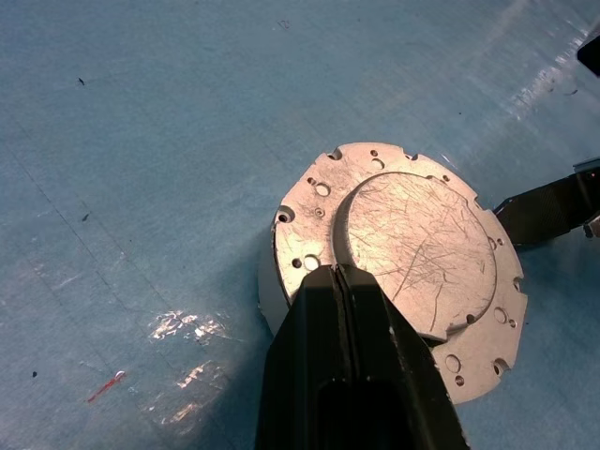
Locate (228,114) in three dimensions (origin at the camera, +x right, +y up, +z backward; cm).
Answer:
(-3.7, 5.9, -18.9)

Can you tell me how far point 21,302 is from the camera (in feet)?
0.402

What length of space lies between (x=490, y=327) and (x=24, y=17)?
9.48 inches

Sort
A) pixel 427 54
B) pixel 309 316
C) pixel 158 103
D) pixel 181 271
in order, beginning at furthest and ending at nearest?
pixel 427 54
pixel 158 103
pixel 181 271
pixel 309 316

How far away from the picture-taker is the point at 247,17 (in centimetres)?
22.9

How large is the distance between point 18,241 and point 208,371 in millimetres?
83

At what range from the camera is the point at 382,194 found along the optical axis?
0.391 feet

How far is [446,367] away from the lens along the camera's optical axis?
4.18 inches

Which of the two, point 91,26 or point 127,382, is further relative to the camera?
point 91,26

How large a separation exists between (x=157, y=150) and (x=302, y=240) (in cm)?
9.4

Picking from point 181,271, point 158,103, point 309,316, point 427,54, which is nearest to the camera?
point 309,316

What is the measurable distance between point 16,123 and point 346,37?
20.5 centimetres

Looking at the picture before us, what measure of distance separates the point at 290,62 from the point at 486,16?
0.255 meters

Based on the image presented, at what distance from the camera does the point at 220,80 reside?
19.8 centimetres

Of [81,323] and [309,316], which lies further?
[81,323]

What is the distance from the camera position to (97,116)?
0.164 m

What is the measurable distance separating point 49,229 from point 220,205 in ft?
0.216

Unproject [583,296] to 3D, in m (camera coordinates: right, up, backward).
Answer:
(0.166, -0.039, -0.214)

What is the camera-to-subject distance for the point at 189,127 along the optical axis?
0.177m

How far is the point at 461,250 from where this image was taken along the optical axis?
0.393 feet

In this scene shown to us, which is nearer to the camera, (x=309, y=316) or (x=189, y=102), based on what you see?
(x=309, y=316)

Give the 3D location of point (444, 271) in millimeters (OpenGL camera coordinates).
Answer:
(44, -13, -114)

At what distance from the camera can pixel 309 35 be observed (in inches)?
9.58
